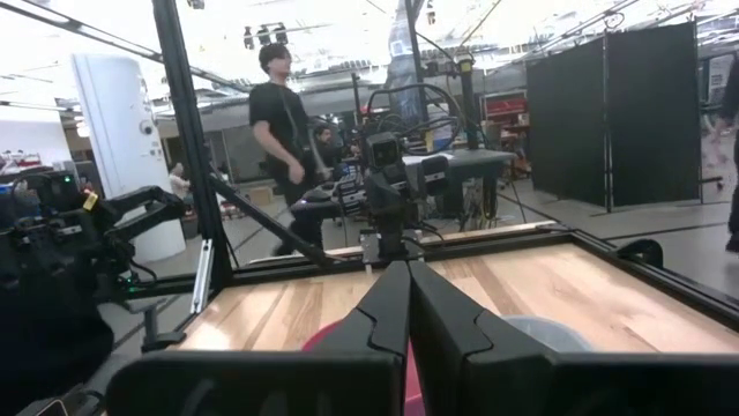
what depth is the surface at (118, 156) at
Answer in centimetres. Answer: 358.3 centimetres
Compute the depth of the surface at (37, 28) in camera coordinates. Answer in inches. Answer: 148.8 inches
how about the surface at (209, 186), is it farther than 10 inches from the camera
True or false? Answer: true
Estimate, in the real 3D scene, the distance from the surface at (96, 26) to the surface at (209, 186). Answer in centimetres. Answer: 431.9 centimetres
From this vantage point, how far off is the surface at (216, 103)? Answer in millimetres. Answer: 4666 millimetres
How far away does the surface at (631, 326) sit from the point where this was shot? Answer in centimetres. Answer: 45.4 centimetres
